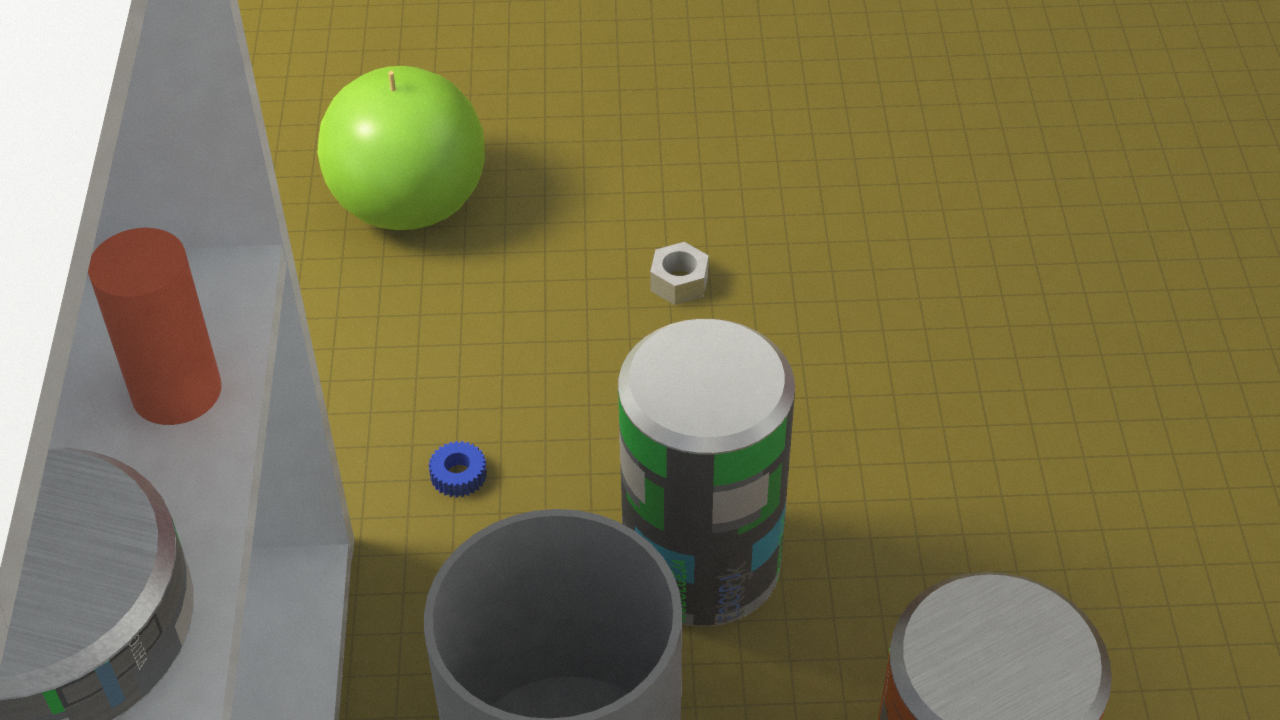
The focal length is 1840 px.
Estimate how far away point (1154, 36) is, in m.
1.005
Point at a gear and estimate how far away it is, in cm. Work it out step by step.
Position in the image: (461, 479)
Endpoints: (430, 473), (485, 465)
Span in the image = √((485 − 430)² + (473 − 465)²) = 56 px
Actual span ≈ 2.4 cm
Depth = focal length × actual span ÷ span in the image = 1840 × 2.4 ÷ 56 = 78.9 cm
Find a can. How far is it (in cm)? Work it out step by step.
Position in the image: (708, 461)
Endpoints: (621, 473), (788, 473)
Span in the image = 788 − 621 = 167 px
Actual span ≈ 6.4 cm
Depth = focal length × actual span ÷ span in the image = 1840 × 6.4 ÷ 167 = 70.5 cm
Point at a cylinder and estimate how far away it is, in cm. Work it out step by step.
Position in the image: (156, 325)
Endpoints: (126, 230), (189, 420)
Span in the image = √((189 − 126)² + (420 − 230)²) = 200 px
Actual span ≈ 6.5 cm
Depth = focal length × actual span ÷ span in the image = 1840 × 6.5 ÷ 200 = 59.8 cm
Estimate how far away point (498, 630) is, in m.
0.698
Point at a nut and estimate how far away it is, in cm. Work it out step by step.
Position in the image: (679, 262)
Endpoints: (650, 272), (707, 274)
Span in the image = √((707 − 650)² + (274 − 272)²) = 57 px
Actual span ≈ 2.7 cm
Depth = focal length × actual span ÷ span in the image = 1840 × 2.7 ÷ 57 = 87.2 cm
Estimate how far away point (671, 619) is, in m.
0.644
